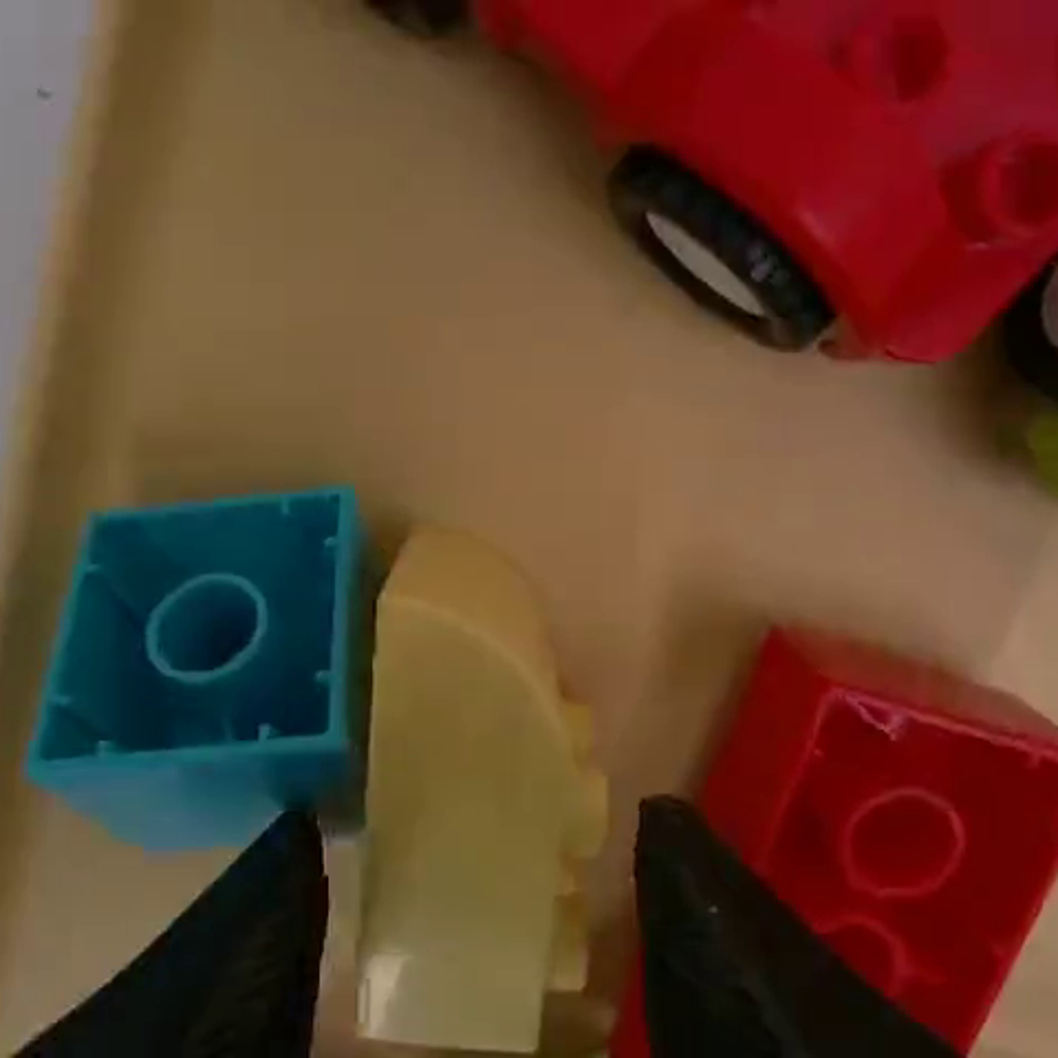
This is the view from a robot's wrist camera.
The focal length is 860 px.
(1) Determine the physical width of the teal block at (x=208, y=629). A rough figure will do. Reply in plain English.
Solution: Around 0.03 m, I'd say.
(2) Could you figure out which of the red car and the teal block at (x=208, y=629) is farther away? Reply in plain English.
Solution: That would be the teal block.
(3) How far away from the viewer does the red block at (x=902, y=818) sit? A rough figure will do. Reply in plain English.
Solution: Somewhere near 0.10 m.
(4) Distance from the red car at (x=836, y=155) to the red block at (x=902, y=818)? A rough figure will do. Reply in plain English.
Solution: Straight line: 0.07 m.
